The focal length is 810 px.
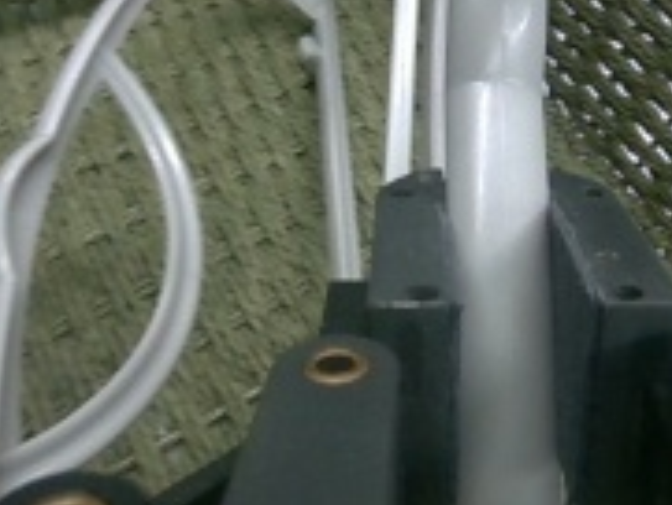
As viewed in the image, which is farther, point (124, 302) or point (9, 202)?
point (124, 302)

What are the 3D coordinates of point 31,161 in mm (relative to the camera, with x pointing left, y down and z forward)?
(67, -21, 185)

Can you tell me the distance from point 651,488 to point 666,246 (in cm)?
23.0

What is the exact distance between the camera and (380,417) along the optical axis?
6.5 cm

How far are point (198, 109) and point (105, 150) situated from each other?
0.04 metres

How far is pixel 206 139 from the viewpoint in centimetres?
29.0

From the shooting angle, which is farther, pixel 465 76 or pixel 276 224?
pixel 276 224

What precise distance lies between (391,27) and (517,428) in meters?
0.26

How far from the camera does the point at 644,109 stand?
267mm

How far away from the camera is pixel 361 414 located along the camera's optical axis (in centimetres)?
6.5

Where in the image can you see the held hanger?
[503,198]

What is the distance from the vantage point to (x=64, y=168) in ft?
0.92

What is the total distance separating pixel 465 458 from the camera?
8.8 cm

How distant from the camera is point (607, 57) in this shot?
10.69 inches

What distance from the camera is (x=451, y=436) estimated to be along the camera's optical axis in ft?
0.26

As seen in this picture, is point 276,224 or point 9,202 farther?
point 276,224

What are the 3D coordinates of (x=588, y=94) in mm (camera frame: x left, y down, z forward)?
(-95, -59, 289)

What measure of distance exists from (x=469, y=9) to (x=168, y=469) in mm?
170
